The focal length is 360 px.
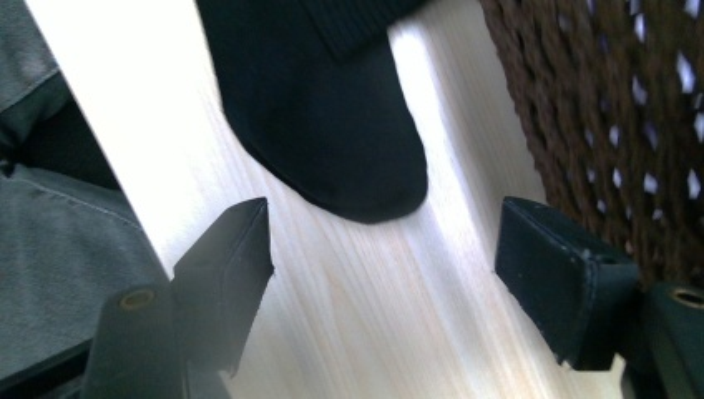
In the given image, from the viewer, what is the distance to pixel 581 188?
0.13 meters

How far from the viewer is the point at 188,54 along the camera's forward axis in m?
0.15

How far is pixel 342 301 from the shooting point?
0.17 meters

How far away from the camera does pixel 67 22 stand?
153mm

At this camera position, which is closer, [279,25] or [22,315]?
[279,25]

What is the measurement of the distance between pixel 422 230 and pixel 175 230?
0.11m

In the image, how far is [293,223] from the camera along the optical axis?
0.536 ft

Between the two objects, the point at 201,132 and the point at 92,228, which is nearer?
the point at 201,132

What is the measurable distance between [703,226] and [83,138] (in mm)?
431

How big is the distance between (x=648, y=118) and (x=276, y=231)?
13.6 cm

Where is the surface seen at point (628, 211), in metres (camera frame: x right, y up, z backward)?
(0.084, -0.003, -0.108)

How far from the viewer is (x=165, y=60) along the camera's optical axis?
15.5cm

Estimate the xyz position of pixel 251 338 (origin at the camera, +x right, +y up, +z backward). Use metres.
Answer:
(-0.047, -0.066, -0.172)

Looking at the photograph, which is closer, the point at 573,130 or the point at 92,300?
the point at 573,130

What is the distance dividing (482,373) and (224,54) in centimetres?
18.6

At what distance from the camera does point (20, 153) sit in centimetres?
34.4

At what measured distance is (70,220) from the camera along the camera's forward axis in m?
0.28

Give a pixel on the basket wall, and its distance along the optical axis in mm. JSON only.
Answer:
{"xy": [613, 125], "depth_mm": 101}
